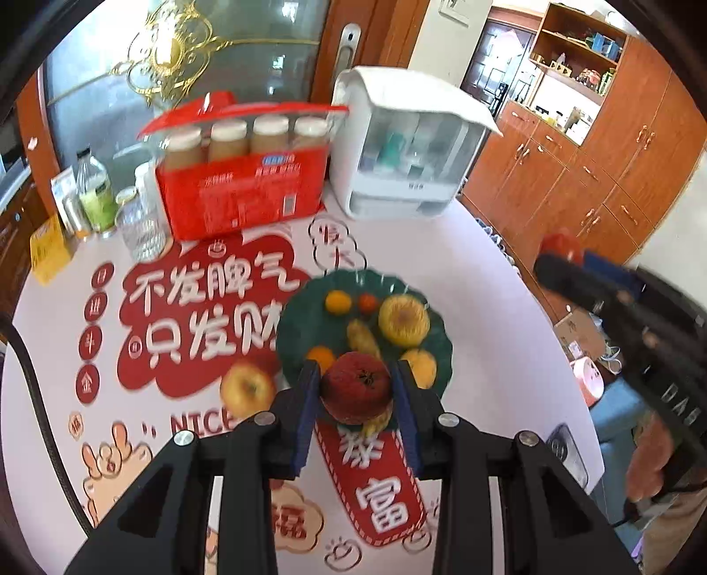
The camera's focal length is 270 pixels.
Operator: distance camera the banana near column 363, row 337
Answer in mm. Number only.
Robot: 335
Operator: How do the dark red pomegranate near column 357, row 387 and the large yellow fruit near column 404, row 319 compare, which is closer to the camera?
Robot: dark red pomegranate
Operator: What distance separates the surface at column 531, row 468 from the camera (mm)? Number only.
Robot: 51
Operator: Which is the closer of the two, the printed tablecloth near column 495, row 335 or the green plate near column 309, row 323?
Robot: green plate
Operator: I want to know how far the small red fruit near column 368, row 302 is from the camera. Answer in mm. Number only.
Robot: 387
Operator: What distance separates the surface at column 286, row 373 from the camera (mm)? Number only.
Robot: 302
